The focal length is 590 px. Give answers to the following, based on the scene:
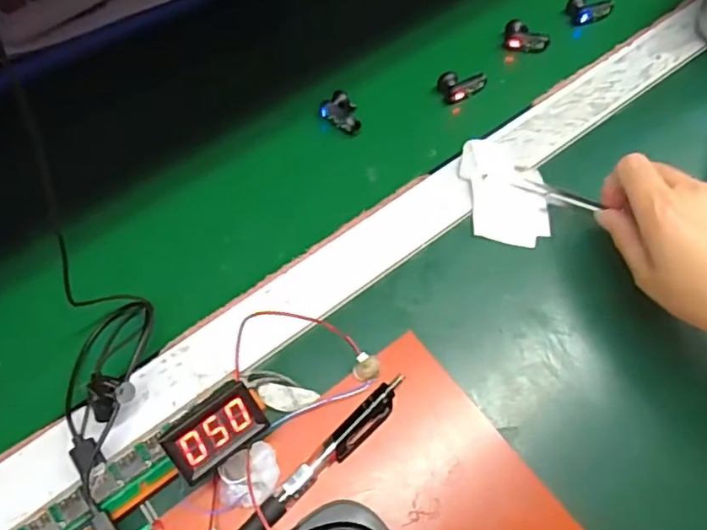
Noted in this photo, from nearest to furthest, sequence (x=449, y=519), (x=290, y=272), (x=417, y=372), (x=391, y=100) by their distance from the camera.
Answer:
(x=449, y=519), (x=417, y=372), (x=290, y=272), (x=391, y=100)

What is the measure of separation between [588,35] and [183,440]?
17.46 inches

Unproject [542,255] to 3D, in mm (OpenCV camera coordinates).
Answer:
(128, -6, 403)

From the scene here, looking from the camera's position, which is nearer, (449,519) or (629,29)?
(449,519)

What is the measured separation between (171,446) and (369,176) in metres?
0.236

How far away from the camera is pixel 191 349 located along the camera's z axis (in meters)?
0.366

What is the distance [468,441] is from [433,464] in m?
0.024

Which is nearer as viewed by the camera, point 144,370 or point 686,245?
point 686,245

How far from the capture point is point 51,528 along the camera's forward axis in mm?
302

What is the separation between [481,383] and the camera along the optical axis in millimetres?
365

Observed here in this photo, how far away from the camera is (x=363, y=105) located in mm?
458

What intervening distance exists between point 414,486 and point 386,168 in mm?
223

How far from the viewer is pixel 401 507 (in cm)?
31.7

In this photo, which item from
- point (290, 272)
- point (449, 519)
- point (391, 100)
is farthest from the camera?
point (391, 100)

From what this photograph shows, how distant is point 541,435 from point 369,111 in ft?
0.859

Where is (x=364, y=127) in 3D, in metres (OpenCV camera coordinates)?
(0.008, -0.103, 0.447)

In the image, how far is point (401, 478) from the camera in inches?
12.75

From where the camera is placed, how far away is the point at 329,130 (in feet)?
1.458

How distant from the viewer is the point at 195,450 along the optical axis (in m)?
0.282

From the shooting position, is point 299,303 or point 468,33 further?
point 468,33

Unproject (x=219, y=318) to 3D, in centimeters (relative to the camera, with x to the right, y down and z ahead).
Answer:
(-8.5, 3.4, 37.4)

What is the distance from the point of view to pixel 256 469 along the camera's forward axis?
0.318 metres

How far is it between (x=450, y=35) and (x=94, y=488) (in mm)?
418
